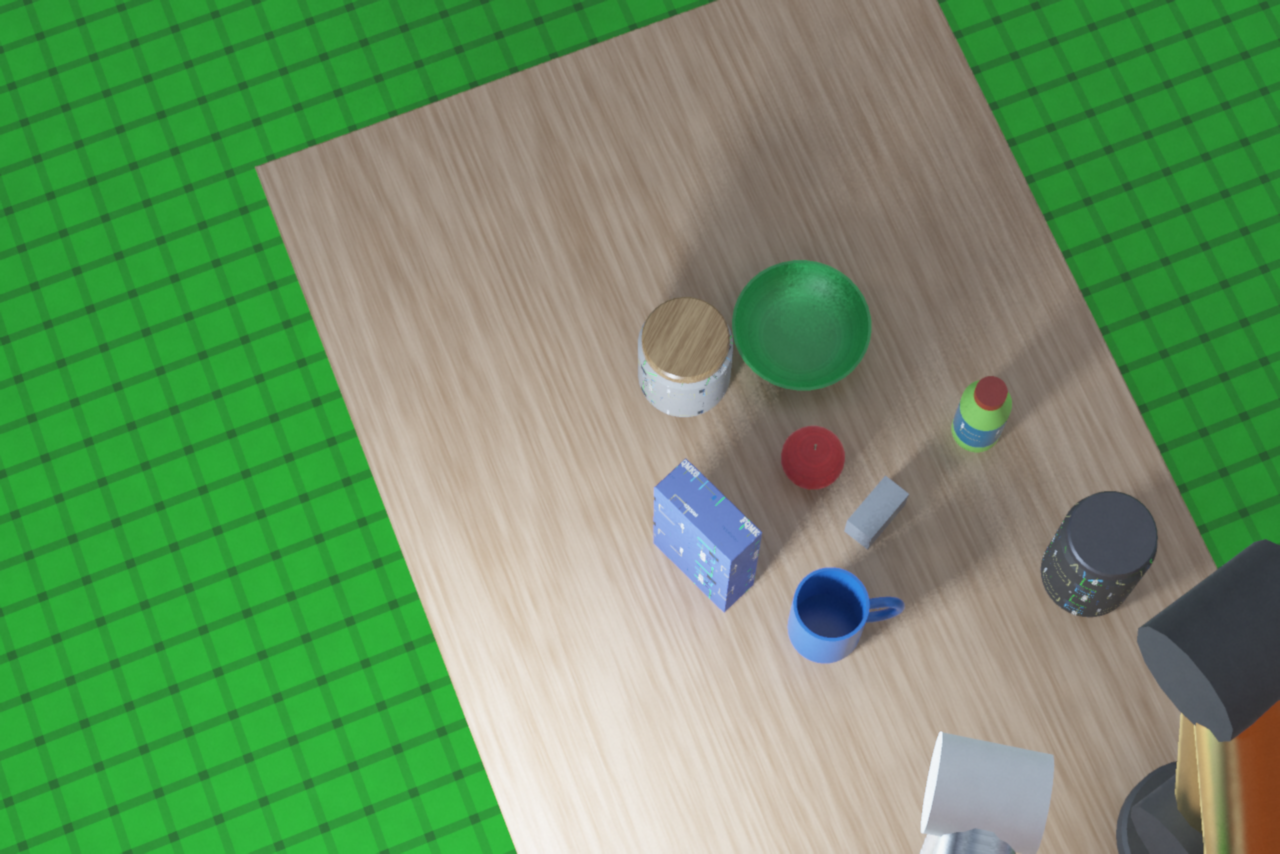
is the jar at (684, 357) over 0.048 metres wide
Reply YES or NO.
YES
How far apart are the block at (876, 512) and the jar at (684, 357) in real space, point to point in m? Round it.
approximately 0.2 metres
Would the bottle at (981, 414) make it through a 0.09 metres-wide passage? Reply YES or NO.
YES
Does the bowl at (801, 325) have a width larger than 0.1 metres? Reply YES or NO.
YES
please estimate depth for the block at (876, 512)
Use m. Round it.
approximately 2.3 metres
